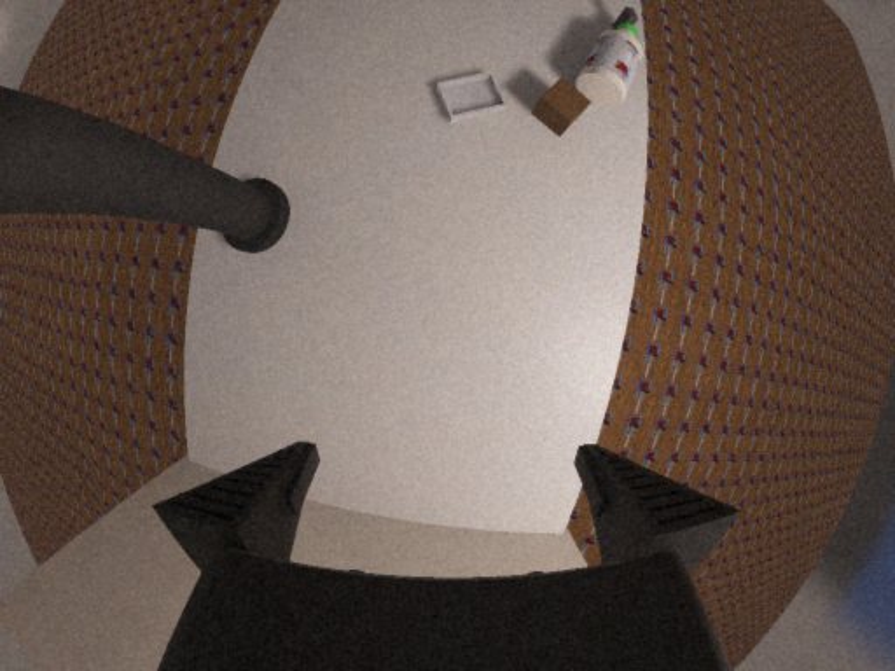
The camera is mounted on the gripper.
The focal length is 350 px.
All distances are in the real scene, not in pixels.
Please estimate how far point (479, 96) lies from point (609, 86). 157 millimeters
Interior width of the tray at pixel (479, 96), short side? 47 millimeters
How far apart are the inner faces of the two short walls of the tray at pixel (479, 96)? 63 millimeters
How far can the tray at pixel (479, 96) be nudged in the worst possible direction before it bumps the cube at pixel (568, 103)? 31 millimeters
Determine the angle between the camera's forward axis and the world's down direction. 7 degrees
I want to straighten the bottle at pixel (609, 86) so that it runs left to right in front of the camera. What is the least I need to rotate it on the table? 62 degrees
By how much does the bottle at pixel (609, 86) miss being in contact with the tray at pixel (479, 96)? 97 millimeters
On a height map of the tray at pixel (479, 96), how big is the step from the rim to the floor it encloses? 11 millimeters
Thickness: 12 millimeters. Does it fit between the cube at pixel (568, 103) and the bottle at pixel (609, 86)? yes
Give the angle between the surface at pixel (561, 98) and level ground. 1 degree
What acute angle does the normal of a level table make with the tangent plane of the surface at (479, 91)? 90 degrees
